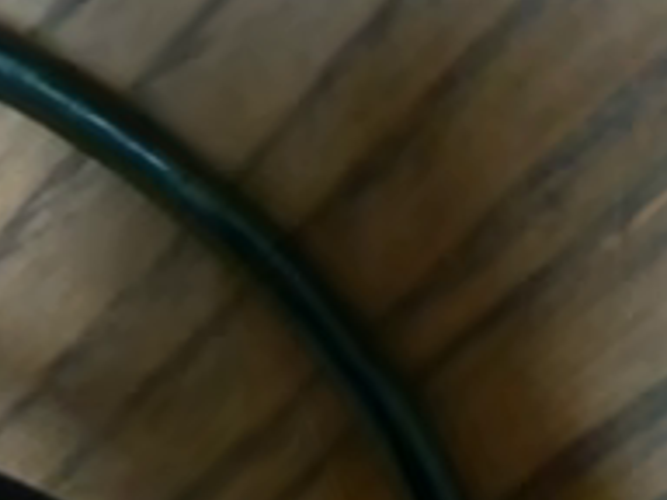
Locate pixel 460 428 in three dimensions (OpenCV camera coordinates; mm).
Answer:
(10, 14, 86)

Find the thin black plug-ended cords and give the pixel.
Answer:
(411, 435)

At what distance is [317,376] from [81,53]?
2.9 cm

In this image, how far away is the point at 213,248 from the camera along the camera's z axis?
0.085 meters

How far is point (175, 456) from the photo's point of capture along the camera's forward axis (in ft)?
0.298

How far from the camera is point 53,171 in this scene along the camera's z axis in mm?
88

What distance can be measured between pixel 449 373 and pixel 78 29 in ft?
0.118

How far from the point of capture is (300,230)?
85 millimetres

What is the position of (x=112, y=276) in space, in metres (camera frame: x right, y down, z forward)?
(-0.016, 0.002, 0.089)

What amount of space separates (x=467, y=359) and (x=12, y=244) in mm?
35

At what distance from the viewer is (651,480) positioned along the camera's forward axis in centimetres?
8.4

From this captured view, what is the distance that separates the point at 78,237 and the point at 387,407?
0.026m

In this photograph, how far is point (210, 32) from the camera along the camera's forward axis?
0.083 meters

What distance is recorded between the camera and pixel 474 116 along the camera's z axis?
0.266 ft

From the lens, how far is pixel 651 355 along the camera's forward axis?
82mm
